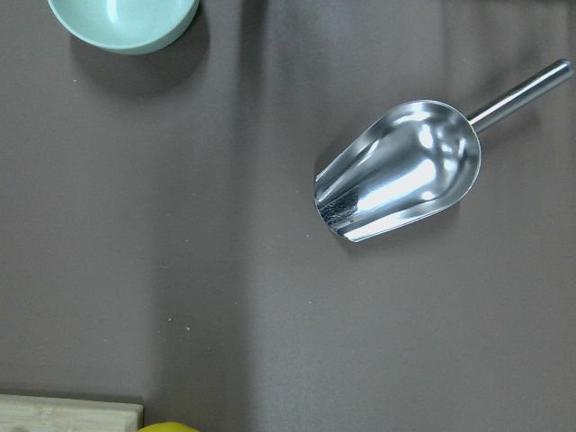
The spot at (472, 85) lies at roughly 395 mm from the camera.
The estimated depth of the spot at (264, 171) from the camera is 395 mm.
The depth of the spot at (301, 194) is 394 mm.
